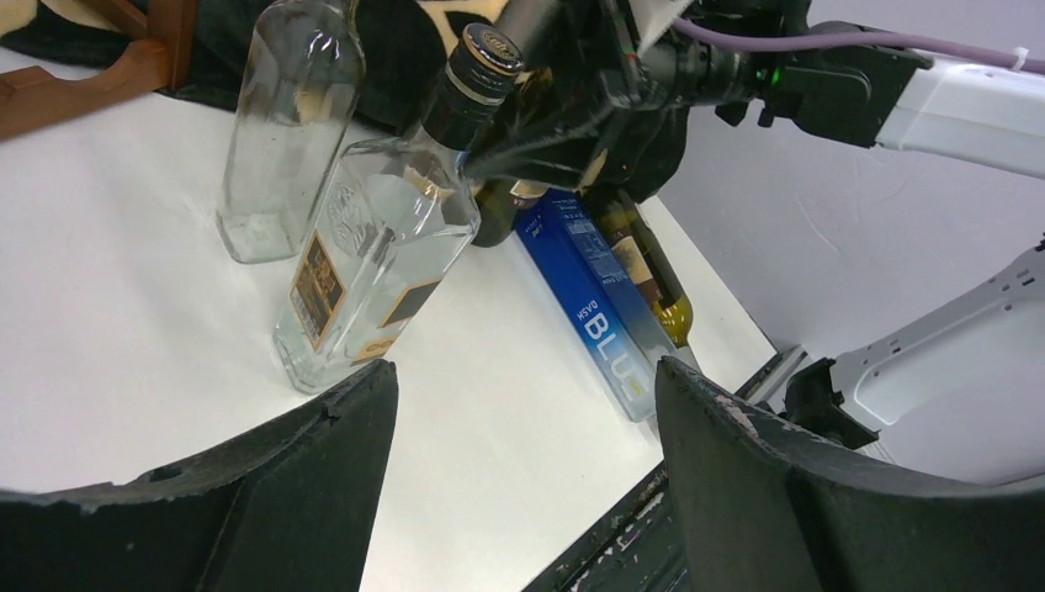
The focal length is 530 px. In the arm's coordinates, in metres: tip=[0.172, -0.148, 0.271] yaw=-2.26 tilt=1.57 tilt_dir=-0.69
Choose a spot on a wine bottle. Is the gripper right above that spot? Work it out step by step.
Wine bottle: at (302, 77)
Where the gripper would land: (308, 566)
Offset right in the image ≈ -0.097 m
Offset up in the image ≈ 0.212 m
Image right, in the arm's axes = (cos(yaw), sin(yaw)) = (cos(-2.26), sin(-2.26)) = (-0.636, -0.772)
Image up, in the arm's axes = (-sin(yaw), cos(yaw)) = (0.772, -0.636)
Move = offset right × image right + offset up × image up = -0.097 × (-0.636, -0.772) + 0.212 × (0.772, -0.636) = (0.225, -0.060) m
Goal = tip + move = (0.172, -0.148) + (0.225, -0.060) = (0.397, -0.208) m
Length of the move = √(0.225² + (-0.060)²) = 0.233 m
Lined up (within 0.02 m)? 0.233 ≥ 0.02, so no
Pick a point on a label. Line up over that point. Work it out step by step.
Label: at (317, 290)
Where the gripper would land: (308, 566)
Offset right in the image ≈ -0.050 m
Offset up in the image ≈ 0.123 m
Image right, in the arm's axes = (cos(yaw), sin(yaw)) = (cos(-2.26), sin(-2.26)) = (-0.636, -0.772)
Image up, in the arm's axes = (-sin(yaw), cos(yaw)) = (0.772, -0.636)
Move = offset right × image right + offset up × image up = -0.050 × (-0.636, -0.772) + 0.123 × (0.772, -0.636) = (0.127, -0.040) m
Goal = tip + move = (0.172, -0.148) + (0.127, -0.040) = (0.299, -0.188) m
Length of the move = √(0.127² + (-0.040)²) = 0.133 m
Lined up before the move (within 0.02 m)? 0.133 ≥ 0.02, so no
